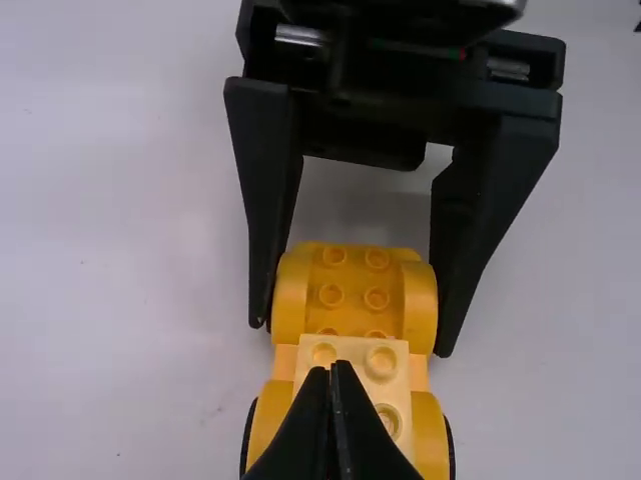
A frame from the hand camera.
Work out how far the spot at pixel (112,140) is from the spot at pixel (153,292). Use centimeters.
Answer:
Taking depth into account, the spot at pixel (112,140) and the spot at pixel (153,292) are 9.8 cm apart.
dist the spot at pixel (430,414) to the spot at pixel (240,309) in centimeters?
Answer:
The estimated distance from the spot at pixel (240,309) to the spot at pixel (430,414) is 8.4 cm.
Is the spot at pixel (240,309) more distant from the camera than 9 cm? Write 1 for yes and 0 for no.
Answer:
1
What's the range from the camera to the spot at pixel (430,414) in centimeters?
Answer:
The depth of the spot at pixel (430,414) is 11.2 cm.
